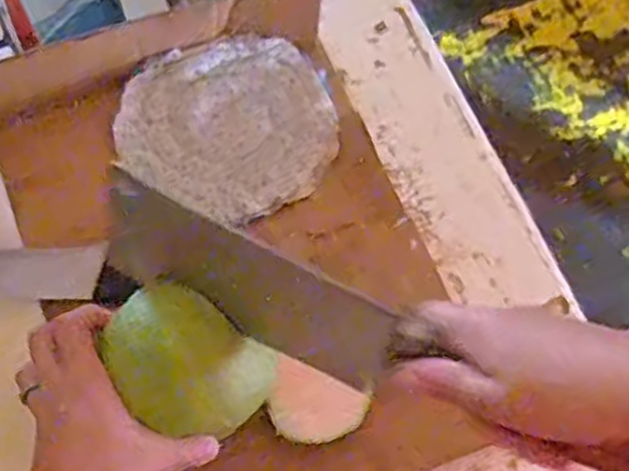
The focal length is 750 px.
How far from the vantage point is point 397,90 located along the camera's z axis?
0.699 metres

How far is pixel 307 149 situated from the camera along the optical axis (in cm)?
65.2

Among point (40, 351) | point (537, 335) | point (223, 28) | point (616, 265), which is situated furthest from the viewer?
point (616, 265)

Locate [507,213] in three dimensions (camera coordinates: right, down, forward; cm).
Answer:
(15.8, -1.7, 64.5)

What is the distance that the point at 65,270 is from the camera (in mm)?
599

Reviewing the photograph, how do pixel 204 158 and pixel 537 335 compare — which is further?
pixel 204 158

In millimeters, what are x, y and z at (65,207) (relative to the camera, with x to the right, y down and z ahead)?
(-208, -24, 612)

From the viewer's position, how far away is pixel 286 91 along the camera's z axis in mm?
669

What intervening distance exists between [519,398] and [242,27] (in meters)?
0.448

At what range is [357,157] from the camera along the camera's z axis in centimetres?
63.2

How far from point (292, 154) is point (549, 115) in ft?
3.554

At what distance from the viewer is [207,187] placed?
63.7cm

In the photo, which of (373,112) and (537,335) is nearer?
(537,335)

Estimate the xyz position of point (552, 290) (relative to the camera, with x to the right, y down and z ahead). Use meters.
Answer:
(0.191, 0.045, 0.626)

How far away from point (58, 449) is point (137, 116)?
0.333m

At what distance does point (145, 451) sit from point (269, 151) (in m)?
0.316

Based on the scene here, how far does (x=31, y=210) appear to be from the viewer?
0.612m

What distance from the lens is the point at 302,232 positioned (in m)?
0.618

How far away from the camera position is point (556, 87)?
1.633 metres

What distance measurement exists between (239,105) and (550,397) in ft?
1.338

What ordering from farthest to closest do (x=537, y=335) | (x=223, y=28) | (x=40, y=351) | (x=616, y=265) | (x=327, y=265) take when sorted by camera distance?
(x=616, y=265)
(x=223, y=28)
(x=327, y=265)
(x=40, y=351)
(x=537, y=335)

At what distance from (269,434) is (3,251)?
0.265 meters
